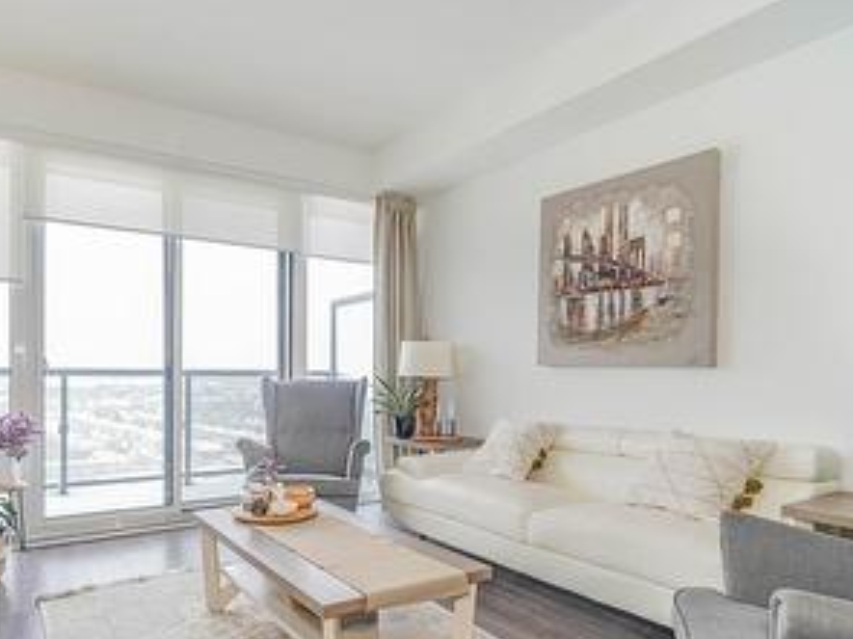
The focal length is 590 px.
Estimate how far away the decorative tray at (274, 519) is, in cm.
235.9
